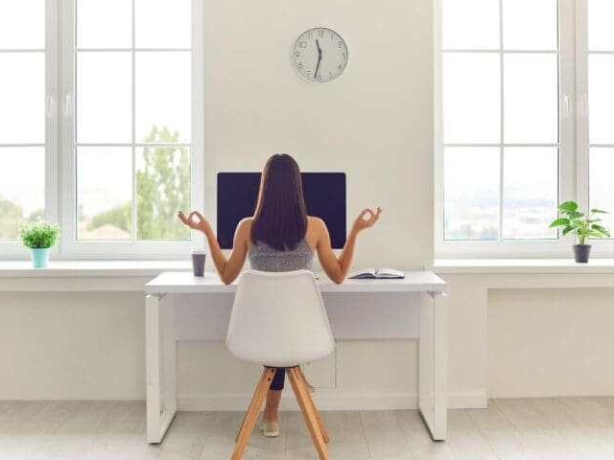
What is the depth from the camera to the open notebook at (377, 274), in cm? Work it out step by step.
Opposite edges: (352, 274), (404, 274)
Physical size across the view ≈ 23.5 cm
Size in the image = 404 - 352 = 52 px
Focal length ≈ 650 px
Depth = focal length · physical size / size in the image = 650 · 23.5 / 52 = 293.8 cm
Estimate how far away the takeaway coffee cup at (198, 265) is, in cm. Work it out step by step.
Opposite edges: (198, 250), (198, 276)
Physical size across the view ≈ 12.6 cm
Size in the image = 276 - 250 = 26 px
Depth = focal length · physical size / size in the image = 650 · 12.6 / 26 = 315.0 cm
